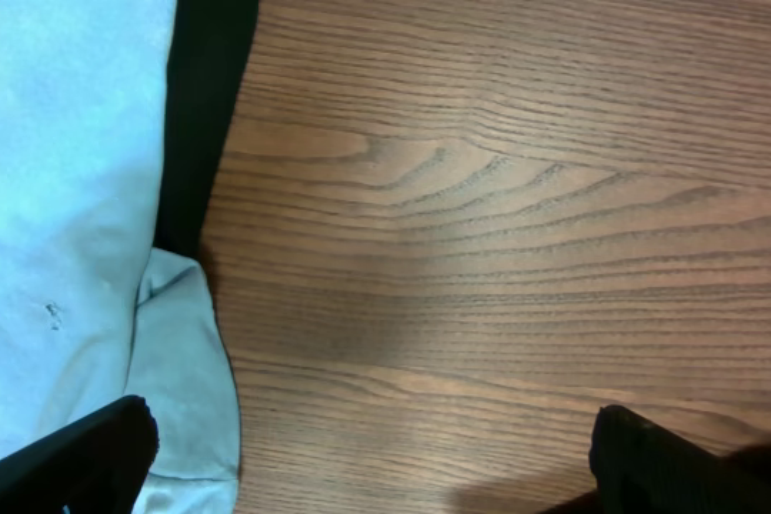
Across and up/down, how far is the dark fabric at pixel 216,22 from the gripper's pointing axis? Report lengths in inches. Left: 2.9 inches; up: 3.0 inches
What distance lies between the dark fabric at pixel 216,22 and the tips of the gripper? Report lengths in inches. 7.9 inches
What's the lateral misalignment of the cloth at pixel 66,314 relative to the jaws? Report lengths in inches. Left: 5.7 inches
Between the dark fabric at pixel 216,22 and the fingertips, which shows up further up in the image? The dark fabric at pixel 216,22
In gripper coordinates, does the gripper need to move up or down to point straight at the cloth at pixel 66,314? Down
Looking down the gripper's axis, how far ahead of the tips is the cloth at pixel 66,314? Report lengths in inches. 4.5 inches
